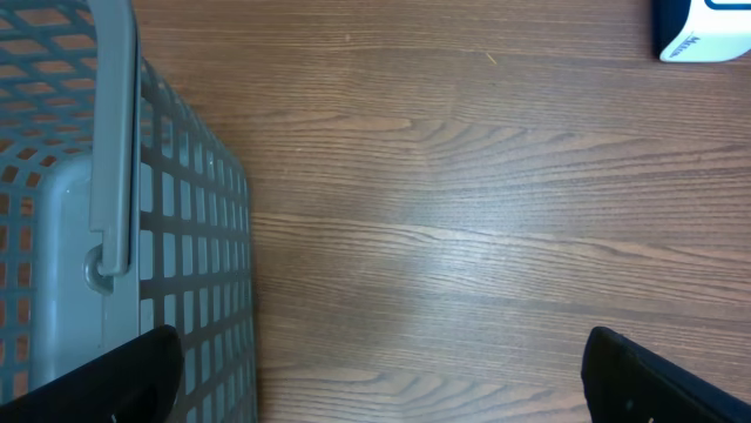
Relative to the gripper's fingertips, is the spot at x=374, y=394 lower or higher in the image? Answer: In the image, the spot at x=374, y=394 appears lower than the gripper's fingertips.
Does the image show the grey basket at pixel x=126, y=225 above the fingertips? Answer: Yes.
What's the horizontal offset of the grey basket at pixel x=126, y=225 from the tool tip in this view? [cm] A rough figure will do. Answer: The TCP must translate sideways to align with the grey basket at pixel x=126, y=225, by 11 cm to the left.
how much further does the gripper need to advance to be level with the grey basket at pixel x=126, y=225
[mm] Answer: The remaining forward travel before the fingers are even with the grey basket at pixel x=126, y=225 is 74 mm.
